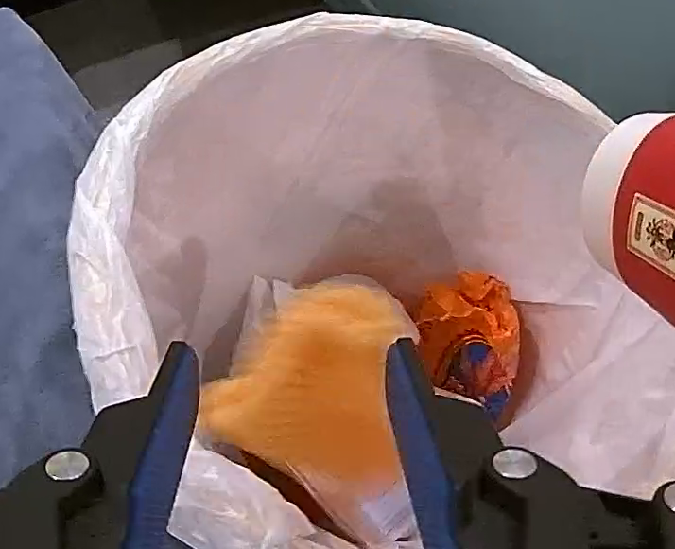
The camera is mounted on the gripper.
Distance of the white liner at (365, 156) from the lens, in inches? 12.6 inches
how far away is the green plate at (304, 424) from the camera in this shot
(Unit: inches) The camera can't see the green plate from here.
